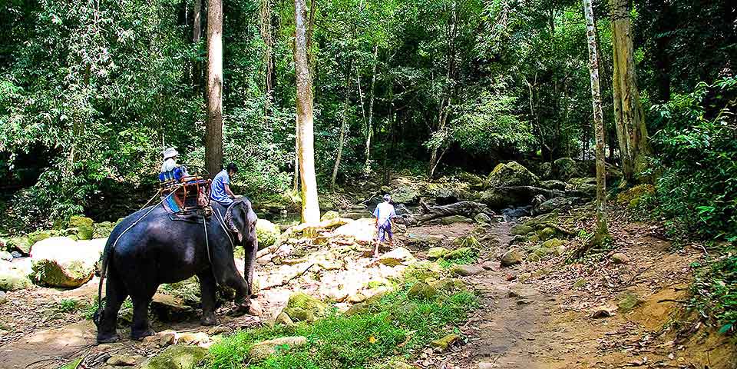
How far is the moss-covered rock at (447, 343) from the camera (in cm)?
578.1
